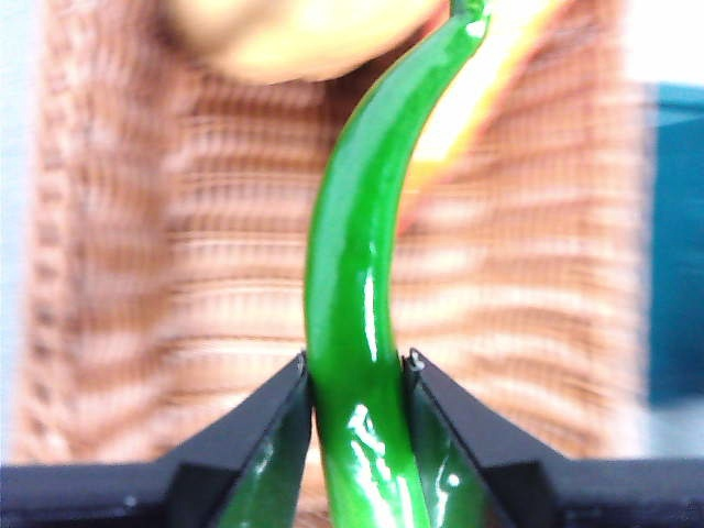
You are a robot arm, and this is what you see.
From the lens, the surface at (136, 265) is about 0.172 m away.
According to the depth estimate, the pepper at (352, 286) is 0.115 m from the camera.
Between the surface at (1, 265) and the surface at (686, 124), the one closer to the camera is the surface at (1, 265).
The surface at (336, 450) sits 0.112 m from the camera.
